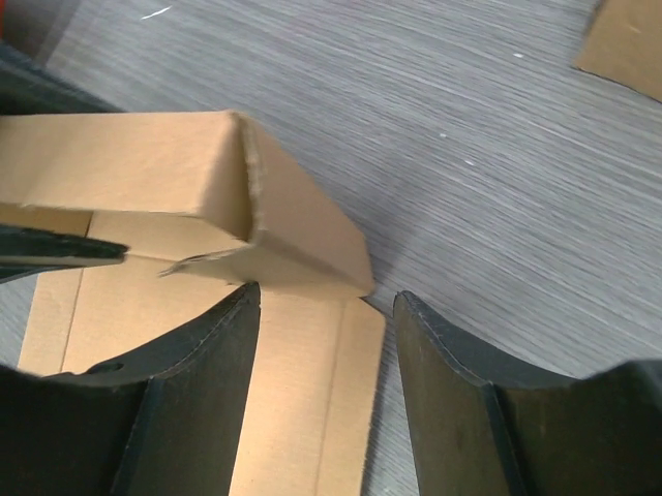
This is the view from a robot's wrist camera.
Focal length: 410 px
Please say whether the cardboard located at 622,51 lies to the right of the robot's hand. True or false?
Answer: True
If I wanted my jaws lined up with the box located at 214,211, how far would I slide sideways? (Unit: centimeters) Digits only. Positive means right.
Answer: -2.5
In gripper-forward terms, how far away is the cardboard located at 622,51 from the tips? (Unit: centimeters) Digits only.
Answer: 10.3
